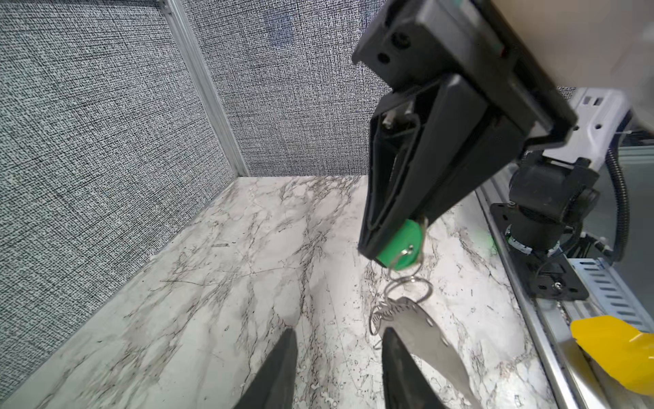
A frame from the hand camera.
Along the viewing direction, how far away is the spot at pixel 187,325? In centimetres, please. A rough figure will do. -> 37 centimetres
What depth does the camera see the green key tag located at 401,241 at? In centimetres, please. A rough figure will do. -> 10 centimetres
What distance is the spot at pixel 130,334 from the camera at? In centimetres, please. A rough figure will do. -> 38 centimetres
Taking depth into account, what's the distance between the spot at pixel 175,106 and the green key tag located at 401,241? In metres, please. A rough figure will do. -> 0.74 metres
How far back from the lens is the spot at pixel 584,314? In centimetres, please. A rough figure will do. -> 29 centimetres
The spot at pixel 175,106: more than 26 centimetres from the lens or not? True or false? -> True
